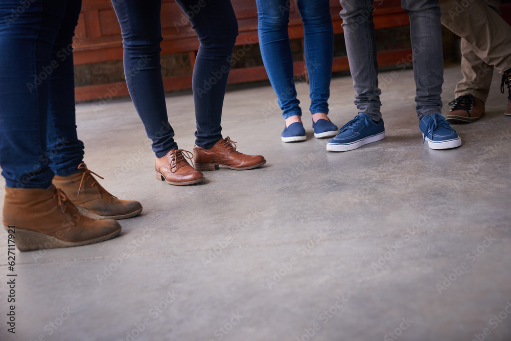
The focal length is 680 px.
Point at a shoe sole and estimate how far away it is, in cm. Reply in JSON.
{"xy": [54, 242], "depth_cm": 156.6}
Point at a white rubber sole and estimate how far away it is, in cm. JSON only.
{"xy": [355, 143], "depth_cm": 214.7}
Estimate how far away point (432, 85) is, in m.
2.102
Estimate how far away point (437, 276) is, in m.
1.319
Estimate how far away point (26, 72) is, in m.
1.488
